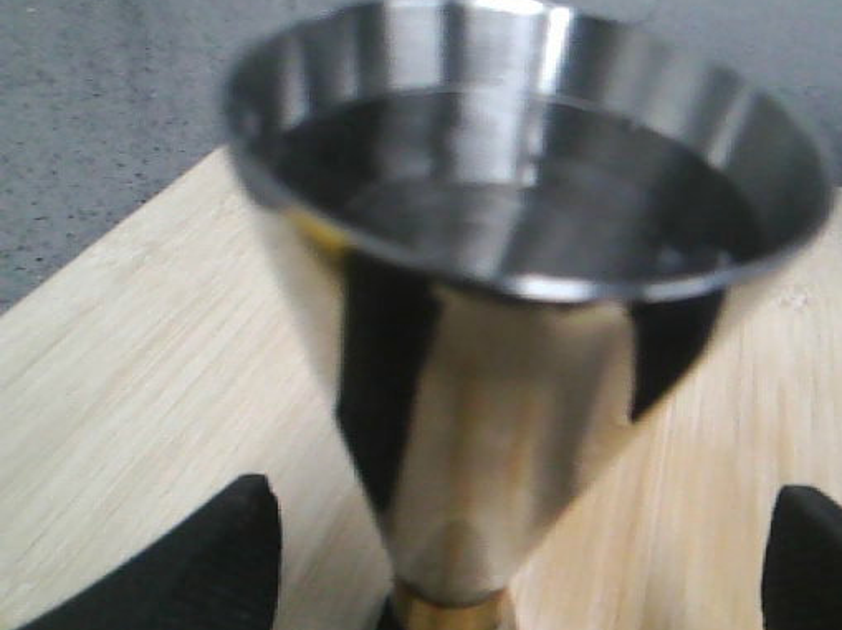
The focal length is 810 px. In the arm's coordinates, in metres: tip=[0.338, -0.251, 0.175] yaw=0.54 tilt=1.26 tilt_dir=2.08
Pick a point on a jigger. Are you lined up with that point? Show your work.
Jigger: pixel (523, 200)
Going straight down, the gripper lands at: (527, 536)
Offset right in the image ~ -0.007 m
Offset up in the image ~ 0.001 m
Image right, in the arm's axes = (cos(yaw), sin(yaw)) = (cos(0.54), sin(0.54)) = (0.858, 0.514)
Image up, in the arm's axes = (-sin(yaw), cos(yaw)) = (-0.514, 0.858)
Move = offset right * image right + offset up * image up = -0.007 * (0.858, 0.514) + 0.001 * (-0.514, 0.858) = (-0.007, -0.003) m
Goal = tip + move = (0.338, -0.251) + (-0.007, -0.003) = (0.331, -0.254) m
Length of the move = sqrt((-0.007)**2 + (-0.003)**2) = 0.008 m
Lined up (within 0.02 m)? 0.008 < 0.02, so yes
